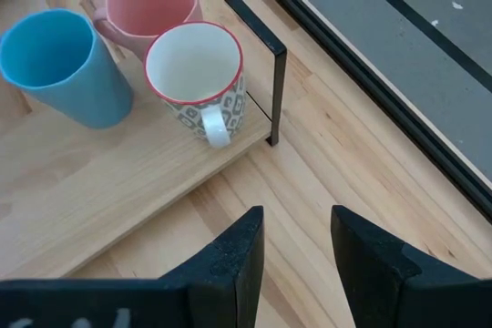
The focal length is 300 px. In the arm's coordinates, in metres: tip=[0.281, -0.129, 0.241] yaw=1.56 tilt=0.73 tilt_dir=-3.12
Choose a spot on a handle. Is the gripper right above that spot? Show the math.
Handle: at (211, 114)
Spot straight below the gripper: (289, 260)
Error right in the picture ≈ -0.065 m
Error up in the picture ≈ 0.105 m
Picture right, in the arm's axes = (cos(yaw), sin(yaw)) = (cos(1.56), sin(1.56)) = (0.011, 1.000)
Picture up, in the arm's axes = (-sin(yaw), cos(yaw)) = (-1.000, 0.011)
Move = error right × picture right + error up × picture up = -0.065 × (0.011, 1.000) + 0.105 × (-1.000, 0.011) = (-0.106, -0.064) m
Goal = tip + move = (0.281, -0.129) + (-0.106, -0.064) = (0.175, -0.193) m
Distance to move = √((-0.106)² + (-0.064)²) = 0.124 m
Lined up (within 0.02 m)? 0.124 ≥ 0.02, so no
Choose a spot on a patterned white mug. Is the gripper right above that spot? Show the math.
Patterned white mug: at (193, 63)
Spot straight below the gripper: (289, 260)
Error right in the picture ≈ -0.091 m
Error up in the picture ≈ 0.171 m
Picture right, in the arm's axes = (cos(yaw), sin(yaw)) = (cos(1.56), sin(1.56)) = (0.011, 1.000)
Picture up, in the arm's axes = (-sin(yaw), cos(yaw)) = (-1.000, 0.011)
Move = error right × picture right + error up × picture up = -0.091 × (0.011, 1.000) + 0.171 × (-1.000, 0.011) = (-0.172, -0.089) m
Goal = tip + move = (0.281, -0.129) + (-0.172, -0.089) = (0.109, -0.218) m
Distance to move = √((-0.172)² + (-0.089)²) = 0.194 m
Lined up (within 0.02 m)? 0.194 ≥ 0.02, so no
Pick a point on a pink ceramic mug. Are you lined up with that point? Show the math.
Pink ceramic mug: at (132, 21)
Spot straight below the gripper: (289, 260)
Error right in the picture ≈ -0.162 m
Error up in the picture ≈ 0.229 m
Picture right, in the arm's axes = (cos(yaw), sin(yaw)) = (cos(1.56), sin(1.56)) = (0.011, 1.000)
Picture up, in the arm's axes = (-sin(yaw), cos(yaw)) = (-1.000, 0.011)
Move = error right × picture right + error up × picture up = -0.162 × (0.011, 1.000) + 0.229 × (-1.000, 0.011) = (-0.231, -0.159) m
Goal = tip + move = (0.281, -0.129) + (-0.231, -0.159) = (0.050, -0.288) m
Distance to move = √((-0.231)² + (-0.159)²) = 0.280 m
Lined up (within 0.02 m)? 0.280 ≥ 0.02, so no
